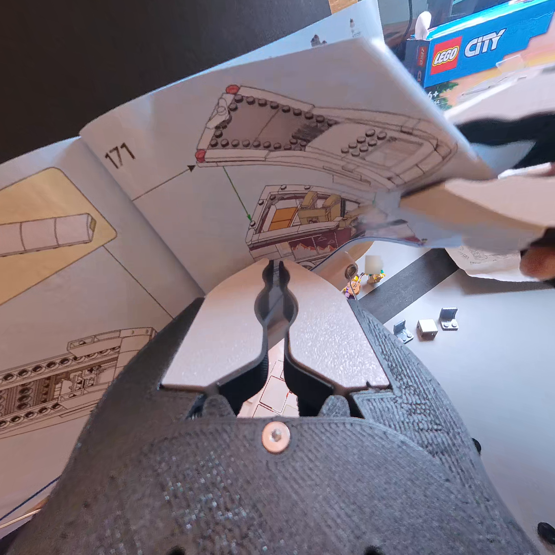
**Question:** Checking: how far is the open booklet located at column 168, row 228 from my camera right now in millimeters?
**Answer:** 109

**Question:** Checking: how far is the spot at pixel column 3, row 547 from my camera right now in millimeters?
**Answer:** 254

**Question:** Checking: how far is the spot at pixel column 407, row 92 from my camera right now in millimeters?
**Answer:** 88

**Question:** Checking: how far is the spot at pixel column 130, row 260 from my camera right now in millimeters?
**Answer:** 108

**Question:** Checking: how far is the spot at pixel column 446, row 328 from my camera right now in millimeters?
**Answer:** 277

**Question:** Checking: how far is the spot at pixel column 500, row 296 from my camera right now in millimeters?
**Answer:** 286

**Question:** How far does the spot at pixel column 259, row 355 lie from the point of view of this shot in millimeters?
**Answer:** 72

